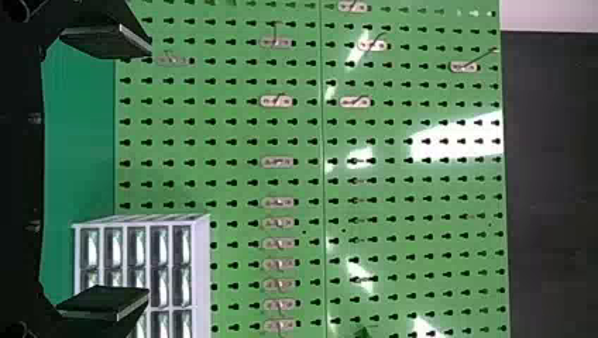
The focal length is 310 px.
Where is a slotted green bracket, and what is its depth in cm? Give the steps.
Pixel: (392, 182)
Endpoints: (116, 169), (502, 169)
Span in pixels = 502 - 116 = 386 px
True span ~ 98.1 cm
Distance from the camera = focal length * true span / span in pixels = 310 * 98.1 / 386 = 78.8 cm
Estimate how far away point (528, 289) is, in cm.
88.3
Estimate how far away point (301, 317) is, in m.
0.74
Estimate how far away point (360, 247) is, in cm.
76.6
